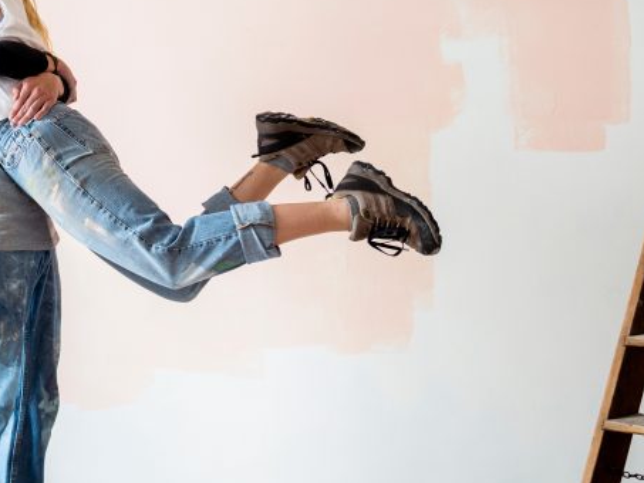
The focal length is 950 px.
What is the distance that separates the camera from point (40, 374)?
79.5 inches

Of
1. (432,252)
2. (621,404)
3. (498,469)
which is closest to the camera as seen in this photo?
(432,252)

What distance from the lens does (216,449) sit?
2.85m

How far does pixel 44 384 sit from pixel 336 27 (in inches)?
56.7

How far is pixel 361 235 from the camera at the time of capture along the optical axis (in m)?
1.82

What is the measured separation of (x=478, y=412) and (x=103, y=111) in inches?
57.5

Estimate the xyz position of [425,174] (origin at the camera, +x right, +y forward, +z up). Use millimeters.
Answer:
(302, 2843, 198)

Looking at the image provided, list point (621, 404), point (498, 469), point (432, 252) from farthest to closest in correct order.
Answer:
1. point (498, 469)
2. point (621, 404)
3. point (432, 252)

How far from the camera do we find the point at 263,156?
2.12 metres

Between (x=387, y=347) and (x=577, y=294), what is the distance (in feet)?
1.84

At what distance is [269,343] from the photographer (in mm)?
2854

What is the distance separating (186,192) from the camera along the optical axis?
9.55 ft

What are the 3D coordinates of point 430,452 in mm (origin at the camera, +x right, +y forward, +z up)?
(311, 2787, -613)

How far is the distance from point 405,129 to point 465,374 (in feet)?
2.42

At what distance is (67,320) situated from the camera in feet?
9.54

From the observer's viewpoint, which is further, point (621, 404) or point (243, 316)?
point (243, 316)

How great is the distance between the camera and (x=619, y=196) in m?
2.80

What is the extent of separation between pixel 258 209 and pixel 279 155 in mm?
370

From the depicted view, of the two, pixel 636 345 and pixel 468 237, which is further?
pixel 468 237

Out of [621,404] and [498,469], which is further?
[498,469]

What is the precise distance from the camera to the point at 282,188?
287 centimetres

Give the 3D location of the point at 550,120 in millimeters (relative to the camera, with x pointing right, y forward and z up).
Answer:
(656, 2831, 350)

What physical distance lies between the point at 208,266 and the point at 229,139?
1206mm
